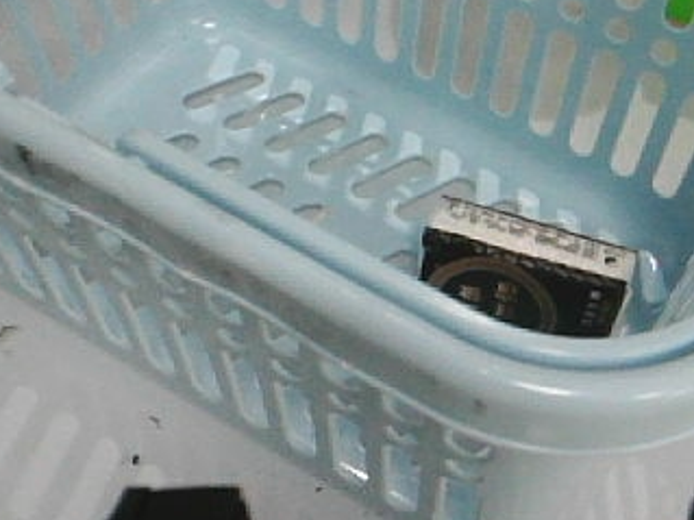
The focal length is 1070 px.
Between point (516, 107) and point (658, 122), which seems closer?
point (658, 122)

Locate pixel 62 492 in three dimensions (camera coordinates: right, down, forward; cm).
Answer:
(-9.8, 8.1, 38.2)

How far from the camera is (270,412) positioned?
1.140 feet

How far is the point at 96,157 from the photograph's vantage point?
225mm

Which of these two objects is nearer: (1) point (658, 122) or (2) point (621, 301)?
(2) point (621, 301)

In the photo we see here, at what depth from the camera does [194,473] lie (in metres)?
0.387

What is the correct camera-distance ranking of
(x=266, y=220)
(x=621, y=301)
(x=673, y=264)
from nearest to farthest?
(x=266, y=220)
(x=621, y=301)
(x=673, y=264)

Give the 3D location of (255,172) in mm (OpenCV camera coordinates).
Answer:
(-38, -36, 454)

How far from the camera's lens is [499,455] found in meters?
0.267

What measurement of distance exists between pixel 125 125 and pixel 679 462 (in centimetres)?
26.6

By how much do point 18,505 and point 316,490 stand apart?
101mm

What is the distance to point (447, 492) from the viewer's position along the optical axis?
335 millimetres

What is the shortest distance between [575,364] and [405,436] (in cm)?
10.1

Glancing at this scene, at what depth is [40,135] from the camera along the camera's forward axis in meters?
0.229

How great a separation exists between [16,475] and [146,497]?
295 mm

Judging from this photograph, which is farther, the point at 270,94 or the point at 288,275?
the point at 270,94

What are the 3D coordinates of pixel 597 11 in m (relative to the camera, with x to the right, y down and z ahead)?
(0.091, -0.090, 0.385)

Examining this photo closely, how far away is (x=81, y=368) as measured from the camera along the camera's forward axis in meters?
0.410

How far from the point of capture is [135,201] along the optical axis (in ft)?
0.727

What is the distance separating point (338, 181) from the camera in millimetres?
453

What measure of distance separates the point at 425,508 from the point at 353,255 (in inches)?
5.88

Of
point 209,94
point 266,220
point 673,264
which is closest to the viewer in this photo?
point 266,220

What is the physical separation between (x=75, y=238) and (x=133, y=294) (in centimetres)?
2.6
